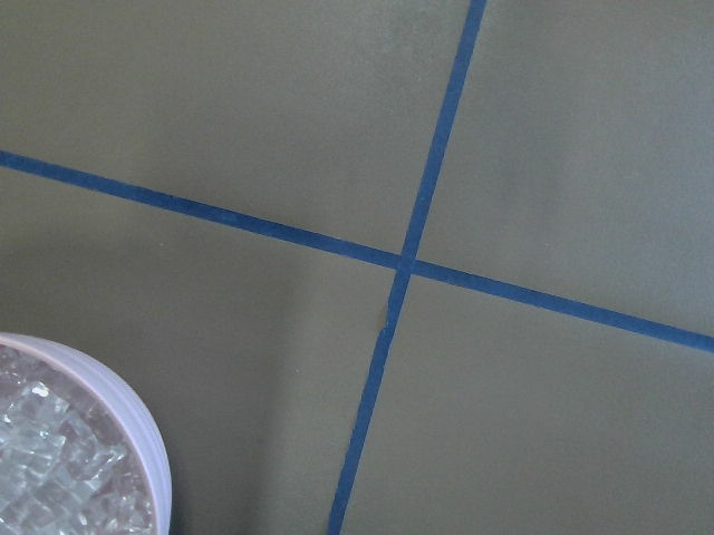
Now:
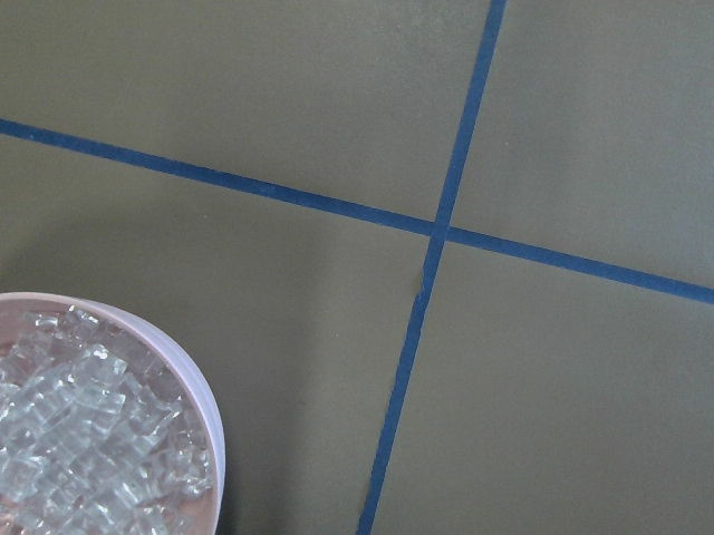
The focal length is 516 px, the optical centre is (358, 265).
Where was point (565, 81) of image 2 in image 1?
[535, 115]
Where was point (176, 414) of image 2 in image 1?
[121, 456]
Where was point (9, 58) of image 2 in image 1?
out of view
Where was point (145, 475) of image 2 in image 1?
[85, 522]
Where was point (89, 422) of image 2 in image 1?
[24, 467]
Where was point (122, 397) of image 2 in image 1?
[61, 439]
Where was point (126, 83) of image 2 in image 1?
[80, 101]
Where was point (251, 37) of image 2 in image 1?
[214, 58]
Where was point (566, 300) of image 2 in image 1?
[533, 338]
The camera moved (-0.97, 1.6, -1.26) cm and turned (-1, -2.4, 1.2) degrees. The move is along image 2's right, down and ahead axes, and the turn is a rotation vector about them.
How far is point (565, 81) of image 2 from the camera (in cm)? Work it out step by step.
Match in image 1: (535, 115)
Lens distortion: small
Without the rotation = (535, 115) rotated by (1, 2.4, -1.2) degrees = (557, 99)
Shift in y = 99 - 81 = 18 px
Pixels from centre = 99 - 265 = -166 px
Depth = (focal length * move down - pixels from centre * move ahead) / shift = (516 * 1.6 - (-166) * (-1.26)) / 18 = (825.6 - 209.16) / 18 = 616.44 / 18 = 34.2 cm
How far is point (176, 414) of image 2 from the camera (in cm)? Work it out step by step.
Match in image 1: (121, 456)
Lens distortion: small
Without the rotation = (121, 456) rotated by (1, 2.4, -1.2) degrees = (152, 447)
Shift in y = 447 - 414 = 33 px
Pixels from centre = 447 - 265 = 182 px
Depth = (focal length * move down - pixels from centre * move ahead) / shift = (516 * 1.6 - 182 * (-1.26)) / 33 = (825.6 - (-229.32)) / 33 = 1054.92 / 33 = 32.0 cm
